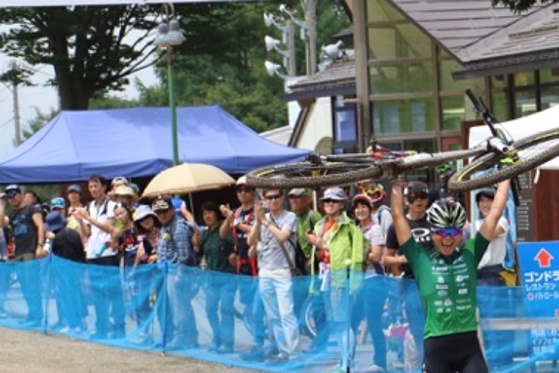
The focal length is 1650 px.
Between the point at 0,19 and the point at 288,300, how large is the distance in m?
35.1

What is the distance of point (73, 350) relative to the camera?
67.6 feet

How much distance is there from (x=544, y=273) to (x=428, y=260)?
6066 mm

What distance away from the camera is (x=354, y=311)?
15931 mm

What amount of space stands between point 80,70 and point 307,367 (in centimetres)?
3625

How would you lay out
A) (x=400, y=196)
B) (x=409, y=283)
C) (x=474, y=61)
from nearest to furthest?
1. (x=400, y=196)
2. (x=409, y=283)
3. (x=474, y=61)

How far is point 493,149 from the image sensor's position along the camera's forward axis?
10.2 m

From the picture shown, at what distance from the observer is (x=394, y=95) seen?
34.0 meters

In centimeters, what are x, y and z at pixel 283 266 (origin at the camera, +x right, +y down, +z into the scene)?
(5, 84, 1745)

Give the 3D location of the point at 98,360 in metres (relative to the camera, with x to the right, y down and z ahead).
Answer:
(-2.11, 2.03, 19.28)

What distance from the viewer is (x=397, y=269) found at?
53.4 feet

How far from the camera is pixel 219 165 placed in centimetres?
3336

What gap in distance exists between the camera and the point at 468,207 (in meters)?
21.8

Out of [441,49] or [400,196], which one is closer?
[400,196]

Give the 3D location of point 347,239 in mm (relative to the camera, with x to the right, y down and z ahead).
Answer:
(681, 533, 16588)

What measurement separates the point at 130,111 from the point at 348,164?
25907 millimetres

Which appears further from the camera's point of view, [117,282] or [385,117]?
[385,117]

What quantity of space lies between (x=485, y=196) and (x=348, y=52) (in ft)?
117

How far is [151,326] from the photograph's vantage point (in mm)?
20012

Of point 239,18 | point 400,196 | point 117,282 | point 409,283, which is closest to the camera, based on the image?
point 400,196

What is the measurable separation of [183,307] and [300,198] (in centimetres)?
228

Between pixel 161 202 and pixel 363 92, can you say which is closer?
pixel 161 202

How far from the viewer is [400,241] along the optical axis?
10330 mm
